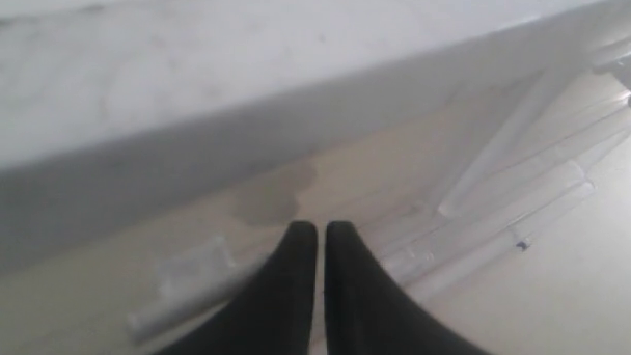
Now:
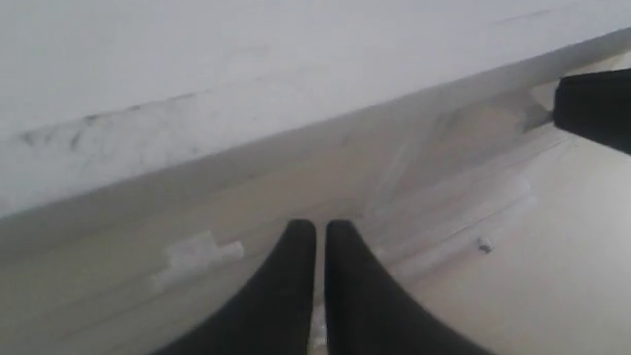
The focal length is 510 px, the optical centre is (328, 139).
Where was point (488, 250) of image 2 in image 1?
[525, 247]
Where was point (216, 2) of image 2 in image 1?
out of view
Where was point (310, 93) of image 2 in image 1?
[407, 8]
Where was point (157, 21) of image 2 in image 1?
out of view
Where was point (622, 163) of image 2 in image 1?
out of view
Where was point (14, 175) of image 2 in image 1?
out of view
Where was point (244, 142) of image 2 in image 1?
[306, 83]
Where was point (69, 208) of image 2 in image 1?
out of view
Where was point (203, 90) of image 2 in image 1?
out of view
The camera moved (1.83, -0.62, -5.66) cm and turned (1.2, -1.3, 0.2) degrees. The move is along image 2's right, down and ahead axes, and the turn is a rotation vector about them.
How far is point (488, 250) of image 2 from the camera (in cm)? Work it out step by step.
In image 1: (525, 247)
Lens distortion: small
Without the rotation = (525, 247) rotated by (-1.2, 1.3, -0.2) degrees = (540, 259)
Parallax in x = 540 − 488 = 52 px
Pixels from centre = 540 − 328 = 212 px
Depth = (focal length × move right − pixels from centre × move ahead) / parallax = (510 × 1.83 − 212 × (-5.66)) / 52 = (933.3 − (-1199.92)) / 52 = 2133.22 / 52 = 41.0 cm
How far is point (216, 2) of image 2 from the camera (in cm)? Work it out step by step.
In image 1: out of view, so can't triangulate
Depth by eye ≈ 16.0 cm
